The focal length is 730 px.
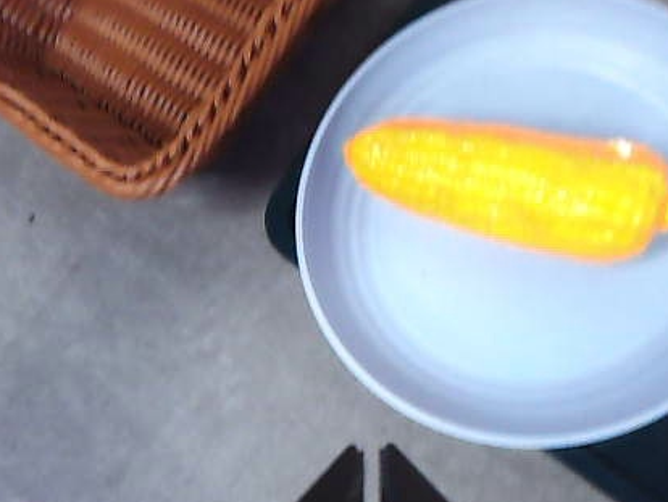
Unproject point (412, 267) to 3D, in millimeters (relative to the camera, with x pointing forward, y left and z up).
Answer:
(332, -36, -7)

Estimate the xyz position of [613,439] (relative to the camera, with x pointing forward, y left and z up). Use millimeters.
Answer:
(287, -113, -76)

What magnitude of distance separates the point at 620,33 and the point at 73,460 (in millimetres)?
320

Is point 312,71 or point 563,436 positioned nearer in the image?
point 563,436

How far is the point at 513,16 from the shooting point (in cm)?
33.4

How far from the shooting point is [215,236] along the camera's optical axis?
1.216 feet

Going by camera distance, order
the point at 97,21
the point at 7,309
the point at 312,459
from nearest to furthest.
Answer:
the point at 312,459, the point at 7,309, the point at 97,21

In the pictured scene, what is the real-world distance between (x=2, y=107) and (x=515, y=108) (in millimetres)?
238

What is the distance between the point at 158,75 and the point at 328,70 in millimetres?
90

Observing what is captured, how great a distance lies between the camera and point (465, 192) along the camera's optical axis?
29.5cm

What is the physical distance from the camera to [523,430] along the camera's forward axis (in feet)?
0.92

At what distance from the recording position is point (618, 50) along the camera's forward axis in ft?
1.05

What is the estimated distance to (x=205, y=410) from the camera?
34.2 cm

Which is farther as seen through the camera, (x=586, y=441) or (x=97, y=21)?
(x=97, y=21)

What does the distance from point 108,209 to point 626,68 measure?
0.869 feet

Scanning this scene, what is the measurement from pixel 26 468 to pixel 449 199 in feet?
0.80

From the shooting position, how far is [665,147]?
313mm

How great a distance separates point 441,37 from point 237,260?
14.3cm

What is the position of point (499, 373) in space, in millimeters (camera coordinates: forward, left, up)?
(306, -71, -52)

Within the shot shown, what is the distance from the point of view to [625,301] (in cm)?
29.9

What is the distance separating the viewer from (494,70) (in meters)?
0.34

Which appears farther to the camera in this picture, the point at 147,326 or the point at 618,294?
the point at 147,326

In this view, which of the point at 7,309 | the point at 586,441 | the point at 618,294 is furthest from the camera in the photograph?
the point at 7,309
